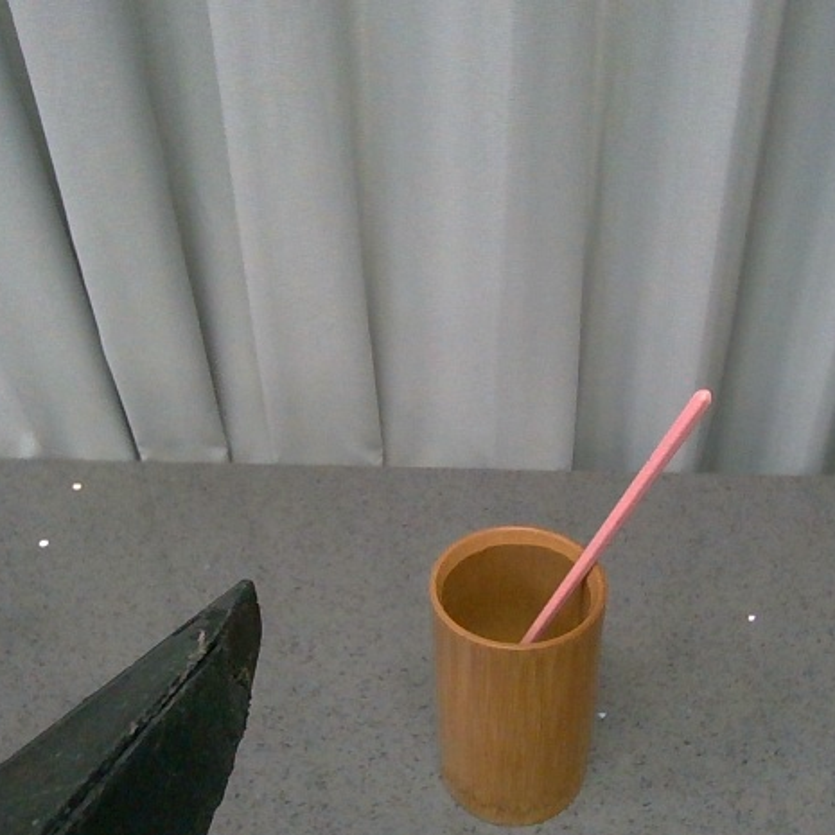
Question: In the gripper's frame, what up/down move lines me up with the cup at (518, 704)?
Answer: 187mm down

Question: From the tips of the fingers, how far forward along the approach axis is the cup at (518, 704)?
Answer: ~136mm

